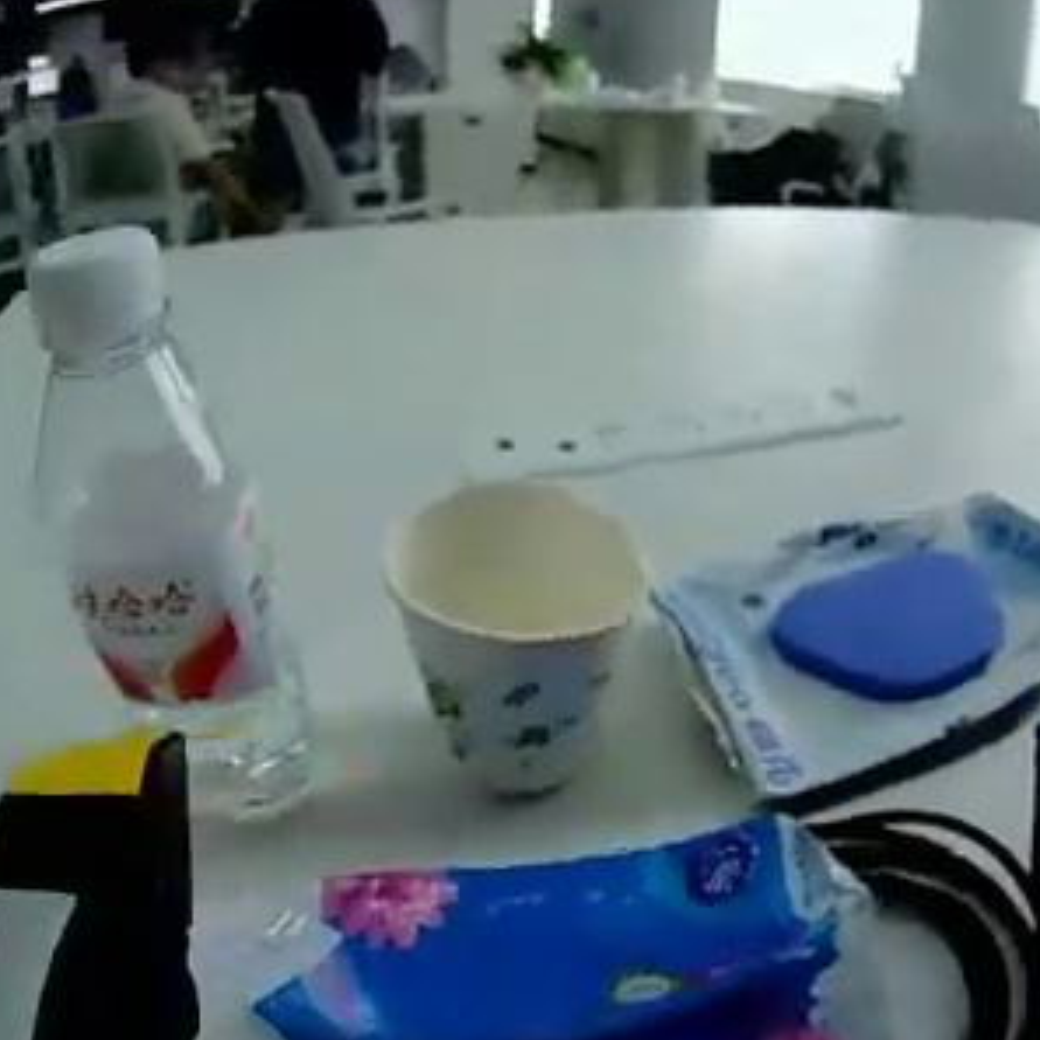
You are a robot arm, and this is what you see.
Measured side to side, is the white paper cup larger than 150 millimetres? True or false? false
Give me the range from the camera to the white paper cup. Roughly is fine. 230 millimetres
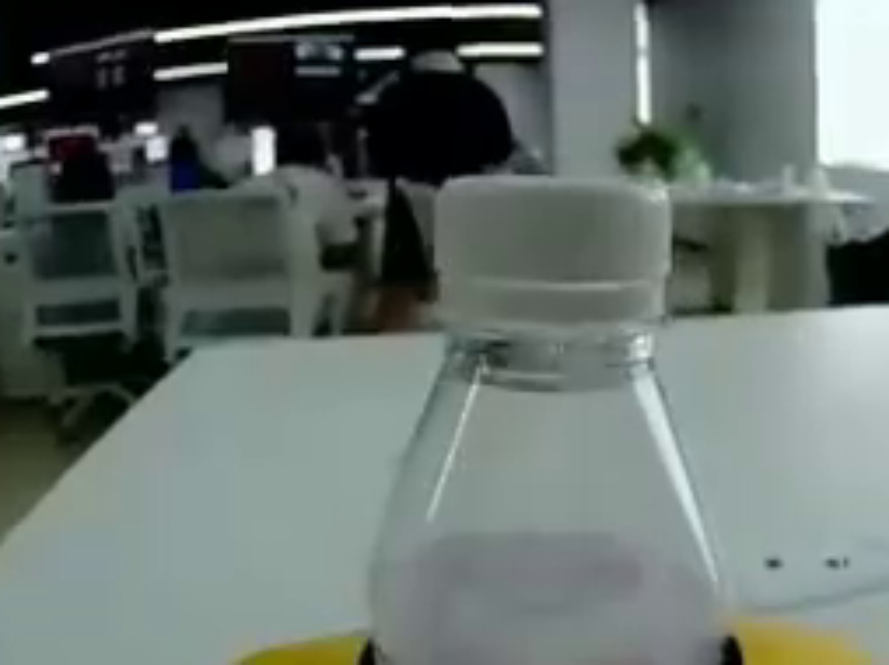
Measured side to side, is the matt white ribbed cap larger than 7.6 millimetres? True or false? true
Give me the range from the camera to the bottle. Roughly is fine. 85 millimetres
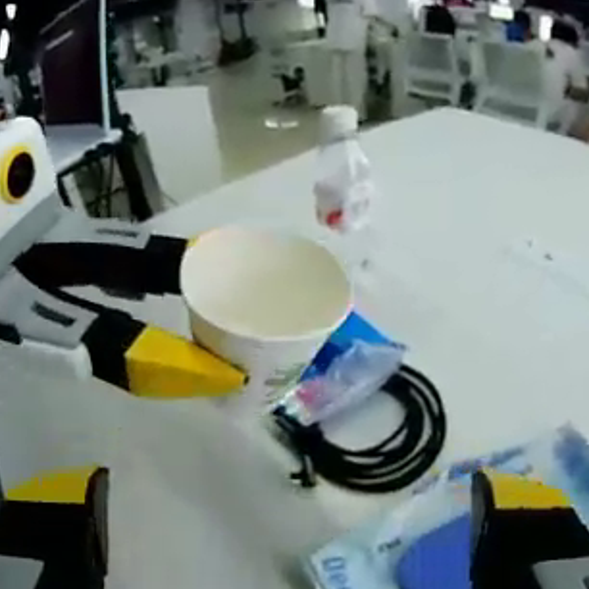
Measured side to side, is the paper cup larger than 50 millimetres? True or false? true
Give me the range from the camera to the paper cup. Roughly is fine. 180 millimetres
